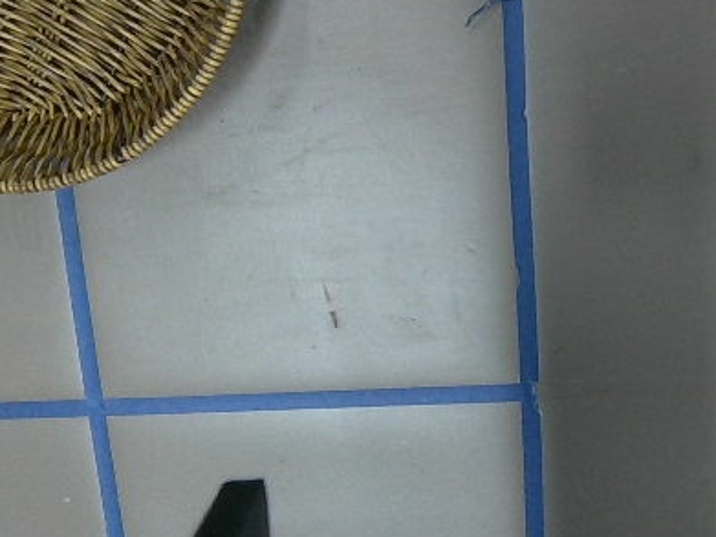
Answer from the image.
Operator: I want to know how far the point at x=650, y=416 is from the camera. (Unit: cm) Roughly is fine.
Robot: 43
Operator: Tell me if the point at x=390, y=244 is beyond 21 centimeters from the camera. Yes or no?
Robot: Yes.
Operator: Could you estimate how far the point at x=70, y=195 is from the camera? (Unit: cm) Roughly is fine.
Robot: 46
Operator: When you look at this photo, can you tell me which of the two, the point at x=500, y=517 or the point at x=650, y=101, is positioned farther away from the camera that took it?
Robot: point at x=500, y=517
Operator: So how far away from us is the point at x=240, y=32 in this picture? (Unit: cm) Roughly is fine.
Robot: 42
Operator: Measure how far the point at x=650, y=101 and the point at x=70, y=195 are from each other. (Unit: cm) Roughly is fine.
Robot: 30
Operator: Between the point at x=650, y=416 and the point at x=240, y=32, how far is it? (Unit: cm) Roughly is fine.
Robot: 29
